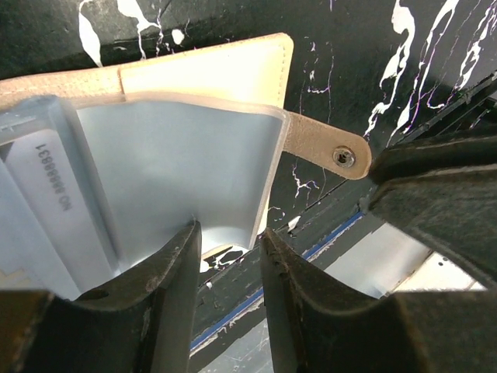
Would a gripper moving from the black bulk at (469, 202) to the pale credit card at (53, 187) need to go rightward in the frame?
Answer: No
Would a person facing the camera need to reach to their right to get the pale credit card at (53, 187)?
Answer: Yes
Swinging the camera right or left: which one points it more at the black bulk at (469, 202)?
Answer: Right
